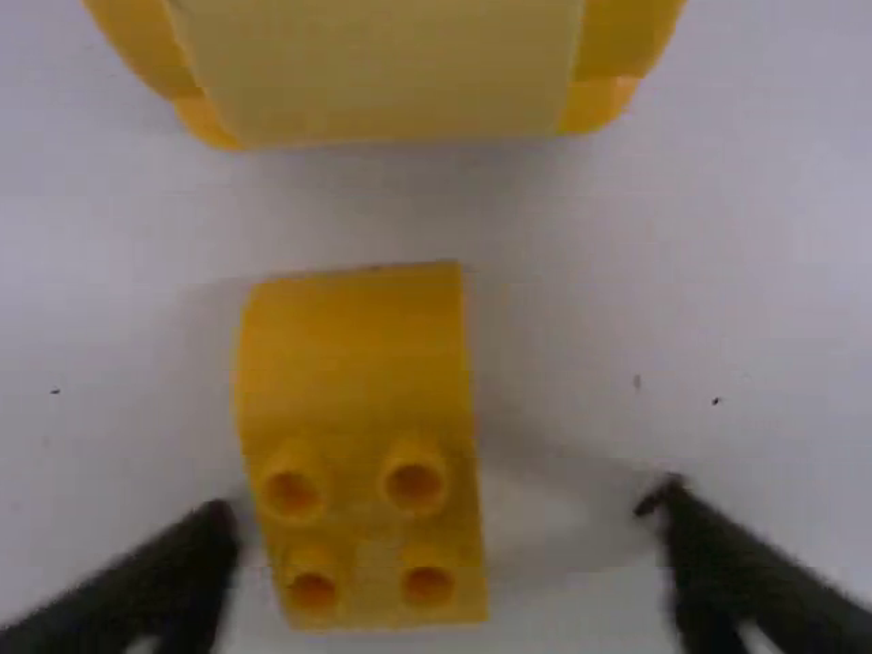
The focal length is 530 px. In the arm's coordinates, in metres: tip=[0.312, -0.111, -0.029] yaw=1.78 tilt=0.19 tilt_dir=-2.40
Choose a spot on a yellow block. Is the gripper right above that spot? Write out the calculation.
Yellow block: pixel (361, 442)
Where the gripper would land: (450, 525)
Error right in the picture ~ -0.010 m
Error up in the picture ~ 0.027 m
Picture right, in the arm's axes = (cos(yaw), sin(yaw)) = (cos(1.78), sin(1.78)) = (-0.208, 0.978)
Picture up, in the arm's axes = (-sin(yaw), cos(yaw)) = (-0.978, -0.208)
Move = error right * picture right + error up * picture up = -0.010 * (-0.208, 0.978) + 0.027 * (-0.978, -0.208) = (-0.024, -0.015) m
Target = tip + move = (0.312, -0.111) + (-0.024, -0.015) = (0.288, -0.126) m
Distance to move = sqrt((-0.024)**2 + (-0.015)**2) = 0.028 m
Lined up (within 0.02 m)? 0.028 >= 0.02, so no
